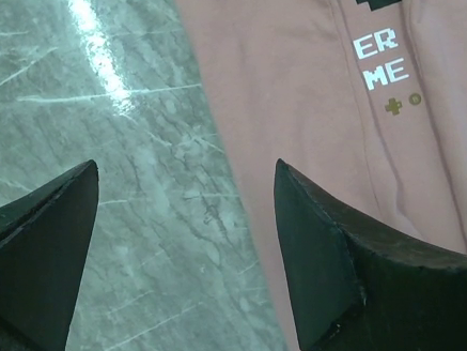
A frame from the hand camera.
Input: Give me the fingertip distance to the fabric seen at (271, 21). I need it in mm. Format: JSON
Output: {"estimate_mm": 162}
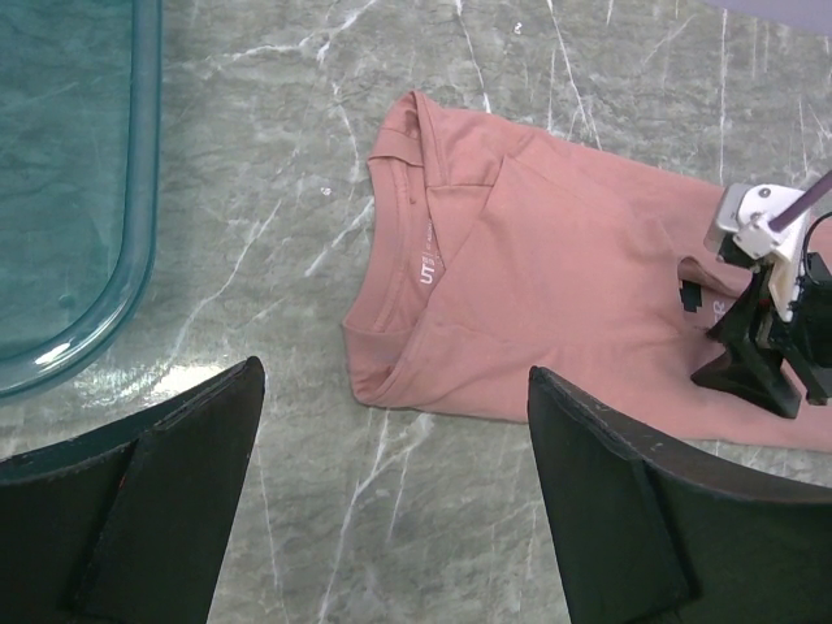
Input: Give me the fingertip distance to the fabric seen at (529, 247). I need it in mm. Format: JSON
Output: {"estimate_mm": 279}
